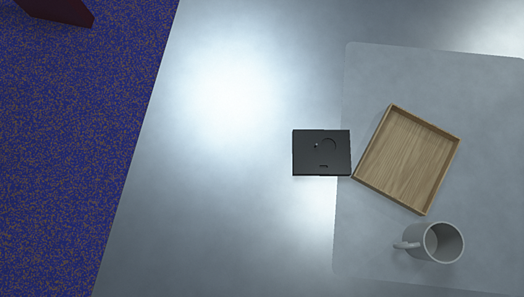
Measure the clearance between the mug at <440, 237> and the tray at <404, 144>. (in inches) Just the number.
0.5
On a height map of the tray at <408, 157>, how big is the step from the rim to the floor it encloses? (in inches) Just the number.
1.0
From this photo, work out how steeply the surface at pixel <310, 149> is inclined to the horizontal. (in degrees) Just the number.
1
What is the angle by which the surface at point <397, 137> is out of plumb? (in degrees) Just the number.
90
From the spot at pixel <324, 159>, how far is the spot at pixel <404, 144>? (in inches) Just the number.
7.2
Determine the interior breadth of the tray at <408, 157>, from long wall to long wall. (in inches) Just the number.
6.1
